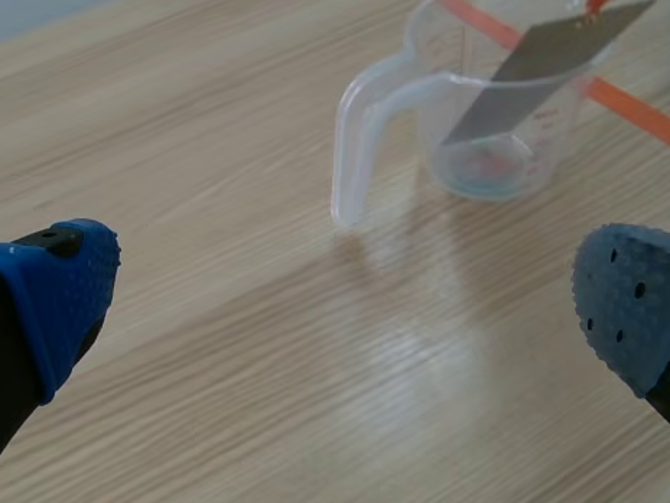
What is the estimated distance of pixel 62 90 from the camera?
439mm

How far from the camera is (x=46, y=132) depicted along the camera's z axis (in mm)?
404

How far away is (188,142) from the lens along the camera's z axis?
38.2 cm

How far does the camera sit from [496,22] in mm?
308

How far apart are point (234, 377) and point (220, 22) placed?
0.34 meters

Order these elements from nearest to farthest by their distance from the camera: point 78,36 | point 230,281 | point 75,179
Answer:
point 230,281 → point 75,179 → point 78,36

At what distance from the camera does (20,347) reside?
84 mm

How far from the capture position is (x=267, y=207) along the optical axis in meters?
0.34

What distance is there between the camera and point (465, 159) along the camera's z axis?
0.955 ft

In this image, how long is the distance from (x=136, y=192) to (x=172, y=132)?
0.199 ft

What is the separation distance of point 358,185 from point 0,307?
0.22 meters

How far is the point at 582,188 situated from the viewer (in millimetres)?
325

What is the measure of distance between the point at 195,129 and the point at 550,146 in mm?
229

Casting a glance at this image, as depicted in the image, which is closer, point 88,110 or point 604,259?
point 604,259

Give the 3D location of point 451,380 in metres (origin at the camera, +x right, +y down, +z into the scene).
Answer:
(0.051, 0.058, 0.256)

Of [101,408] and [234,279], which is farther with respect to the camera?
[234,279]

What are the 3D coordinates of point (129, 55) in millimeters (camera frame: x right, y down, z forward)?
(-173, -164, 465)

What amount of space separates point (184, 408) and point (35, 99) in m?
0.31

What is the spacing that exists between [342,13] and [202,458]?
0.38 m

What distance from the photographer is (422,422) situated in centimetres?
24.4

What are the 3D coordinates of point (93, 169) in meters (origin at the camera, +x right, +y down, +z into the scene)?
(-0.163, -0.055, 0.372)

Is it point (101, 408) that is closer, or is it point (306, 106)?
point (101, 408)

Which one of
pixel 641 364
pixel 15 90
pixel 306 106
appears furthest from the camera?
pixel 15 90
